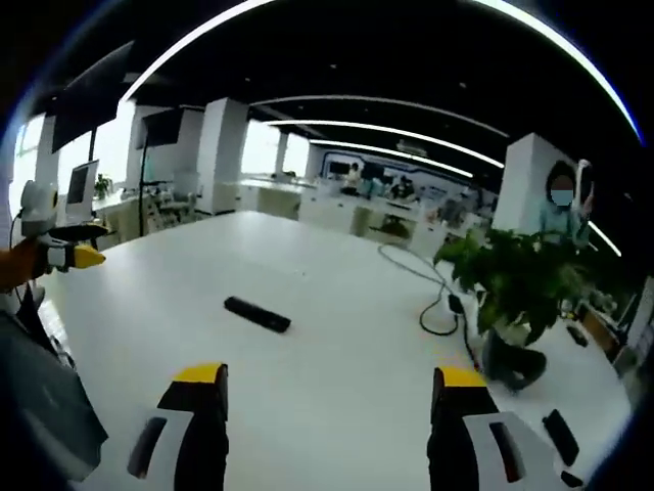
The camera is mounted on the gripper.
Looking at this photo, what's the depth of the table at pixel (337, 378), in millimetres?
311 millimetres
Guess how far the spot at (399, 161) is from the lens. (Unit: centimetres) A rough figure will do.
463 centimetres
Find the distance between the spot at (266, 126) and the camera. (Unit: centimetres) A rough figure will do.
429 centimetres
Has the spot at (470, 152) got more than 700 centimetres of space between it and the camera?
no
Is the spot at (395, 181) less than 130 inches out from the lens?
no
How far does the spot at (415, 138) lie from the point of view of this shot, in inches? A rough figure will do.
166 inches
